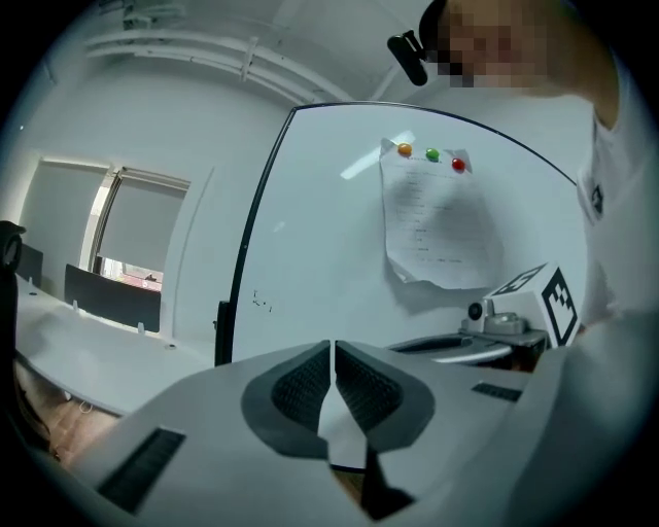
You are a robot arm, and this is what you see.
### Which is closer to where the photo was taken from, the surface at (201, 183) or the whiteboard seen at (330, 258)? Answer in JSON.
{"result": "whiteboard seen at (330, 258)"}

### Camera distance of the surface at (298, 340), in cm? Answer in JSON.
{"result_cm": 24.0}

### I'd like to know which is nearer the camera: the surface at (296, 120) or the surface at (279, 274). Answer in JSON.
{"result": "surface at (279, 274)"}

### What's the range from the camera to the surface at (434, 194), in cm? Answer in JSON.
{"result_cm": 23.3}

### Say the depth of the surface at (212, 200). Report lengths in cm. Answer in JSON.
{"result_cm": 81.1}

